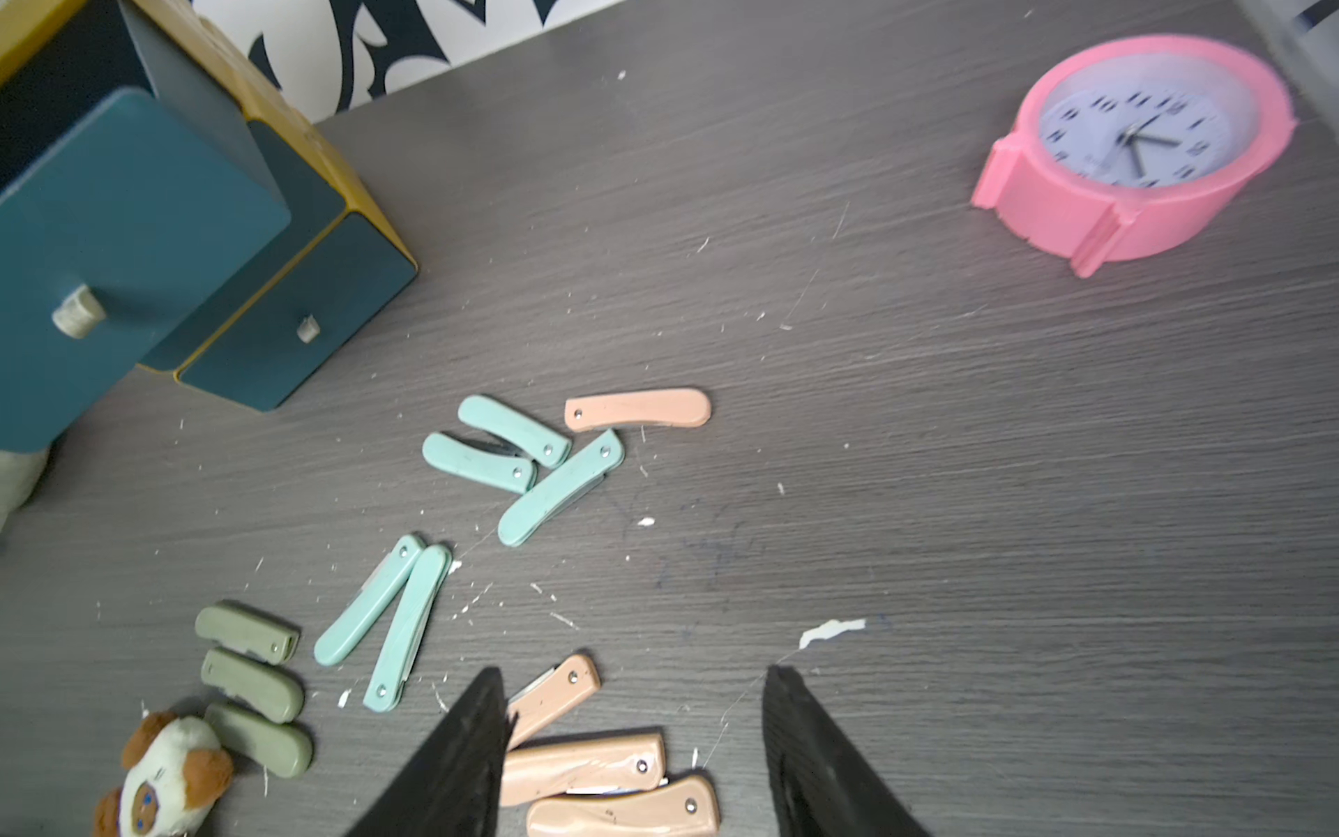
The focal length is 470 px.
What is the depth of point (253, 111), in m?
0.290
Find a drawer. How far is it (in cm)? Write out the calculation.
Pixel: (356, 271)
Opposite edges: (221, 395), (387, 240)
Apparent size = sqrt((387 - 221)^2 + (395 - 240)^2) = 227 px
Real size: about 17.7 cm
Distance from the camera = focal length * real size / apparent size = 470 * 17.7 / 227 = 36.6 cm
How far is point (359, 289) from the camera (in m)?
0.396
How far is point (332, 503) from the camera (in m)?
0.364
